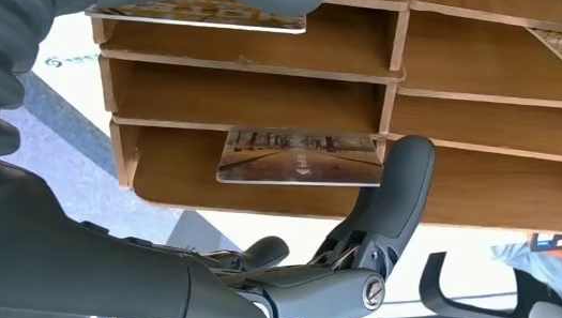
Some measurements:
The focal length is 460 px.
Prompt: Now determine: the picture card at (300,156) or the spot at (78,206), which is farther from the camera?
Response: spot at (78,206)

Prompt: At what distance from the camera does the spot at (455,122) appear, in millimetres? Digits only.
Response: 182

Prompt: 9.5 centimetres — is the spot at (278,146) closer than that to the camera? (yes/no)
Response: No.

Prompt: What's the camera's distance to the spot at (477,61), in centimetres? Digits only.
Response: 17.4

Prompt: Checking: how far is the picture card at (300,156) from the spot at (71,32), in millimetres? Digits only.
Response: 182

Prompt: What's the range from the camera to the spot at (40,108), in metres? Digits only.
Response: 1.678

